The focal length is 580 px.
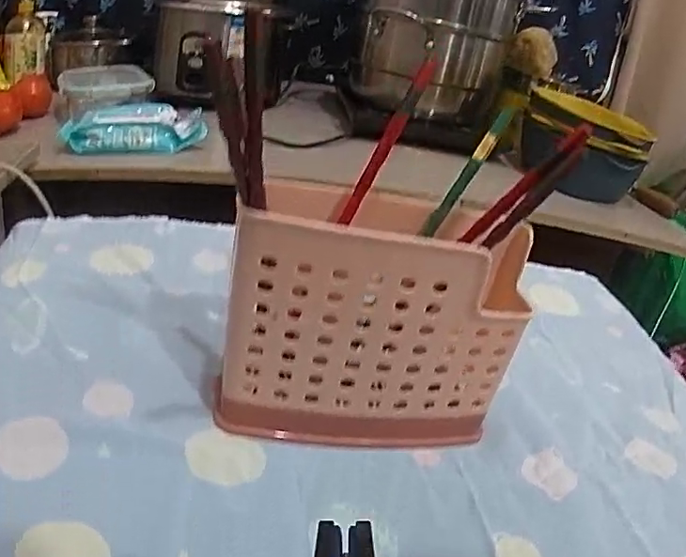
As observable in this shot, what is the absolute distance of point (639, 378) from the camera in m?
0.503

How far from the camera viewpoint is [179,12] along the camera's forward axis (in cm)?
87.9

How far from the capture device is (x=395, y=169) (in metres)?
0.825

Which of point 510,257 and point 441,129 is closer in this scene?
point 510,257

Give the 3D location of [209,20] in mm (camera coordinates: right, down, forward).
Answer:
(-218, -439, 882)

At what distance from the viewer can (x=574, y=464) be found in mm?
377

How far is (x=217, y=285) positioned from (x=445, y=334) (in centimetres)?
23.8

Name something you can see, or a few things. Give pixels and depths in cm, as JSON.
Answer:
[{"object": "pink perforated holder", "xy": [362, 332], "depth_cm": 32.4}]

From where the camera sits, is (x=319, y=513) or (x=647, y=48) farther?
(x=647, y=48)

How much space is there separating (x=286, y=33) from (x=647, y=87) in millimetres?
799

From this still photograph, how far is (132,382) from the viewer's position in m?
0.368

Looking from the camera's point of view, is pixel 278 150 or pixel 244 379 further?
pixel 278 150

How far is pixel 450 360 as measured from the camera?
0.346 m

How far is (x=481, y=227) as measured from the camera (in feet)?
1.056

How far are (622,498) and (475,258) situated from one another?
0.686ft

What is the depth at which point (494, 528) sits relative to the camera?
315 mm

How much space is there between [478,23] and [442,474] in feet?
2.521

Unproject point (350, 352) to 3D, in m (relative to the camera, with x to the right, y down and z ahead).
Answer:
(0.005, 0.042, 0.330)
